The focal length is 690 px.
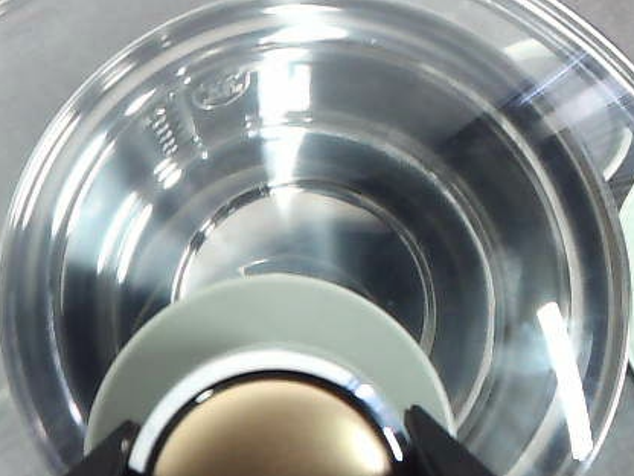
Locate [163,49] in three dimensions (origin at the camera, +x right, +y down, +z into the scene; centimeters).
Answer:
(-6.2, -7.6, 28.1)

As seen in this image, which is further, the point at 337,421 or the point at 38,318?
the point at 38,318

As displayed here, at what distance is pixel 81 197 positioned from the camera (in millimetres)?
286

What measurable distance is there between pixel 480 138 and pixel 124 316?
18.3 cm

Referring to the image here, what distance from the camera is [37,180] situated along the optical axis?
0.891 feet

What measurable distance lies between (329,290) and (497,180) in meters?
0.228

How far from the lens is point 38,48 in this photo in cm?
43.0

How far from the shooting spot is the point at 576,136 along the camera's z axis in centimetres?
27.7

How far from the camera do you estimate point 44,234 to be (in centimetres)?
27.6

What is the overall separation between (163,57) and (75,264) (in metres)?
0.094

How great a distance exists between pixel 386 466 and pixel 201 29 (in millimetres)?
234

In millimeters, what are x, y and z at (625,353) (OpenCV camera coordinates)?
(115, 43, 263)

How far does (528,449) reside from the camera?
0.270m

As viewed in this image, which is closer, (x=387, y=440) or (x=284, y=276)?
(x=387, y=440)

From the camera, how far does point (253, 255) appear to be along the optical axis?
1.225 ft

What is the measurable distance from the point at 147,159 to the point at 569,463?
213 millimetres

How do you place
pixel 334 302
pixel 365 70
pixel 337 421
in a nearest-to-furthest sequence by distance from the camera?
pixel 337 421 < pixel 334 302 < pixel 365 70

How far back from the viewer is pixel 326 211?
38.0 cm

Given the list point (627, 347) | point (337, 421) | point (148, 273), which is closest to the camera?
point (337, 421)

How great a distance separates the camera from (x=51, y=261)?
0.277m

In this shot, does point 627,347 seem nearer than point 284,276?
No

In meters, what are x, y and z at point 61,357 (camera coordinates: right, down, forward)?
(-0.102, 0.048, 0.272)

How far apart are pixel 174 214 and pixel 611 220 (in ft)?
0.649
